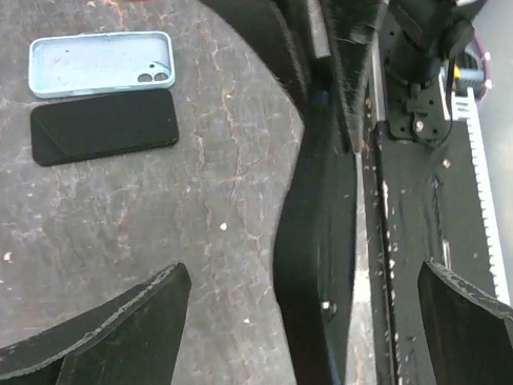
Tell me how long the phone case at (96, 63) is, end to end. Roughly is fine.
~0.16 m
